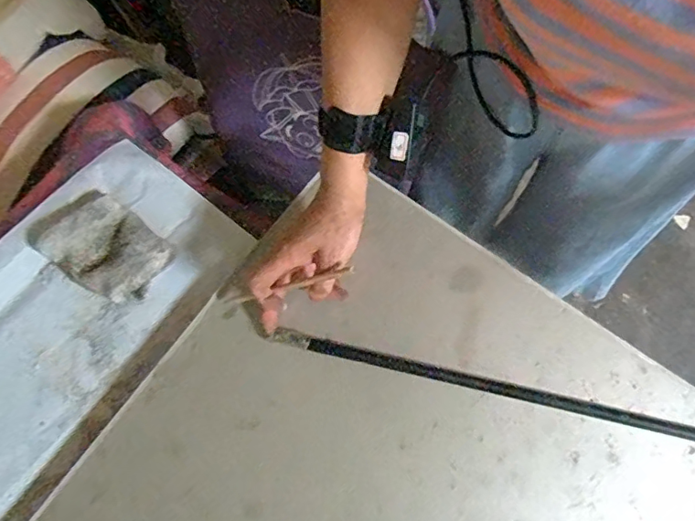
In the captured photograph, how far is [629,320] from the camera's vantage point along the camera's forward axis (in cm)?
129.4

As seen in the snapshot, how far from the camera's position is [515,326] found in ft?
1.82

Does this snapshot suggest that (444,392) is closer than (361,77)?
No

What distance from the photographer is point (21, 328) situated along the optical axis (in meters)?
0.62

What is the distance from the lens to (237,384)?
0.55 m

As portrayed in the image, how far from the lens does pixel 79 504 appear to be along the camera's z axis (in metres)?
0.53

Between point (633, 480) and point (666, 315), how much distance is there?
96.9cm

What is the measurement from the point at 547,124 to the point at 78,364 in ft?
1.84

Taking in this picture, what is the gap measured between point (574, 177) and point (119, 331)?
1.770ft

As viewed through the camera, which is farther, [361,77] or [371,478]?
[371,478]

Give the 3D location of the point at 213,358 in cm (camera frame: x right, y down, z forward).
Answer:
(-14.0, 10.4, 56.0)

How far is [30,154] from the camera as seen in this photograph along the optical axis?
0.89 metres

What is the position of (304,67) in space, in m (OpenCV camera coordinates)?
(-0.056, -0.261, 0.702)

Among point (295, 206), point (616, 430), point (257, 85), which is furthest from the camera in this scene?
point (257, 85)

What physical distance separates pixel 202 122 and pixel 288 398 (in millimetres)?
616

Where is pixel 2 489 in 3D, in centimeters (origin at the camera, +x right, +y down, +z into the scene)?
(-35.4, 23.6, 56.4)

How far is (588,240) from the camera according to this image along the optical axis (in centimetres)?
66.7

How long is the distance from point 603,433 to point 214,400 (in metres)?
0.41

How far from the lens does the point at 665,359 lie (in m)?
1.27

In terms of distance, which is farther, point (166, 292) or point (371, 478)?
point (166, 292)

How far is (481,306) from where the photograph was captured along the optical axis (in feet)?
1.84

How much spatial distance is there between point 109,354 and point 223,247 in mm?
172

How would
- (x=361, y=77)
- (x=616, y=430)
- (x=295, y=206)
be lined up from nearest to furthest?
(x=361, y=77), (x=616, y=430), (x=295, y=206)
